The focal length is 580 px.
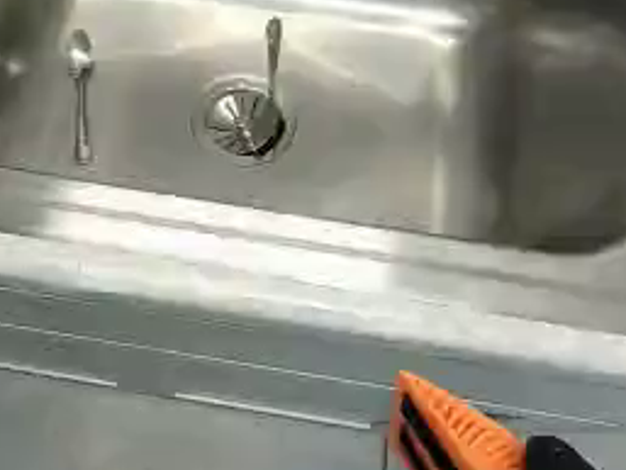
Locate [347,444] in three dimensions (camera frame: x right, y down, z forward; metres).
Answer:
(0.058, 0.397, 1.140)

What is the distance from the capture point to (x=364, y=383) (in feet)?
1.593

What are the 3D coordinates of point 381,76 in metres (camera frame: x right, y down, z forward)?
(0.065, -0.166, 0.659)

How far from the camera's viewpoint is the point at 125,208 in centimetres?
36.4

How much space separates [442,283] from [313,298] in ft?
0.265

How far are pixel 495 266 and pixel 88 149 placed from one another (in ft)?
1.275

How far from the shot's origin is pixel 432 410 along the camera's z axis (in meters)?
0.165

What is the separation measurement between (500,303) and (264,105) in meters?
0.327

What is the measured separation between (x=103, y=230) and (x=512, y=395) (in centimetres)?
31.6

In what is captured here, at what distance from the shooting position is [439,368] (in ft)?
1.392

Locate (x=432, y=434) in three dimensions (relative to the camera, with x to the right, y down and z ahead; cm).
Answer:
(3.0, 5.3, 16.4)

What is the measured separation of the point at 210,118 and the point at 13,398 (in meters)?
0.741

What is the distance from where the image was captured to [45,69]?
0.582m

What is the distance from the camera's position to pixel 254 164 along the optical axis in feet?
1.969

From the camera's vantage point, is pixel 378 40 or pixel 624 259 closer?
pixel 624 259

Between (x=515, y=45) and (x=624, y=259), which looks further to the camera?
(x=515, y=45)

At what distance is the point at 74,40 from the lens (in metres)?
0.596

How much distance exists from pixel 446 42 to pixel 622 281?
0.350m

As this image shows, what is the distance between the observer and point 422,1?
66.0 cm

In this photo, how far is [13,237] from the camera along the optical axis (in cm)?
34.9
